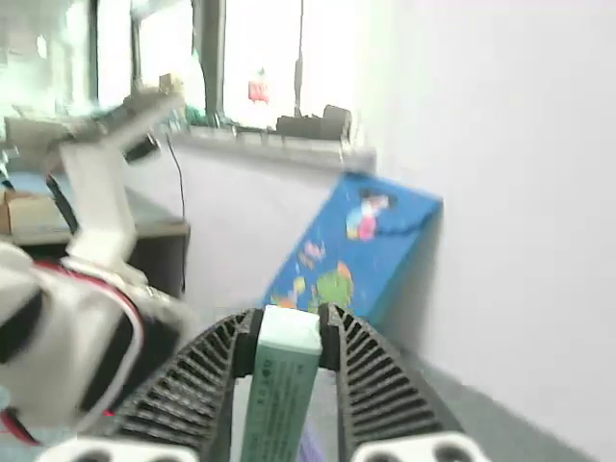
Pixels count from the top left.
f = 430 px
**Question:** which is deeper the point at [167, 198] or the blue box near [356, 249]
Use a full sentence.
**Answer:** Between the point at [167, 198] and the blue box near [356, 249], the more distant from the lens is the point at [167, 198].

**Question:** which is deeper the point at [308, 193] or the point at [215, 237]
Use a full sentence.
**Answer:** Between the point at [308, 193] and the point at [215, 237], the more distant from the lens is the point at [215, 237].

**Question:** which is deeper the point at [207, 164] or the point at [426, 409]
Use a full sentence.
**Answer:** Between the point at [207, 164] and the point at [426, 409], the more distant from the lens is the point at [207, 164].

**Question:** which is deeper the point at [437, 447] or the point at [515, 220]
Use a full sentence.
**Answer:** Between the point at [437, 447] and the point at [515, 220], the more distant from the lens is the point at [515, 220].

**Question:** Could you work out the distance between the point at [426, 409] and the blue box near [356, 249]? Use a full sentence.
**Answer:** The straight-line distance between the point at [426, 409] and the blue box near [356, 249] is 52.6 cm.

